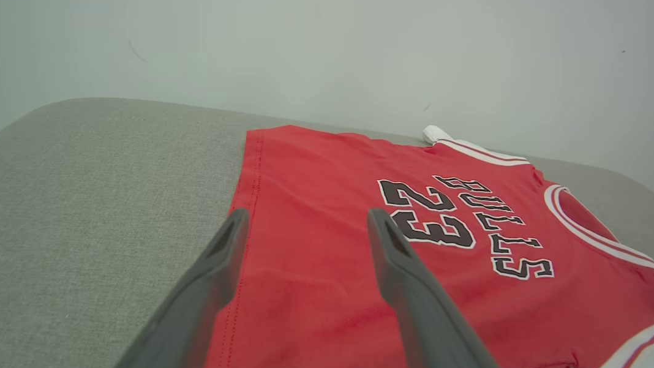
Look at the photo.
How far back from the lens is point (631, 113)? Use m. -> Its depth is about 0.718 metres.
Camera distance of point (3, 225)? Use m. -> Roughly 0.193 metres.
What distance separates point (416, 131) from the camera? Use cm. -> 67.9 centimetres, roughly.
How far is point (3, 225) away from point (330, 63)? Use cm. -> Close to 50.9 centimetres.
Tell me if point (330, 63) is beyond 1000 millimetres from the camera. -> No.
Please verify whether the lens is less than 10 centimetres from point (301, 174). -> No.
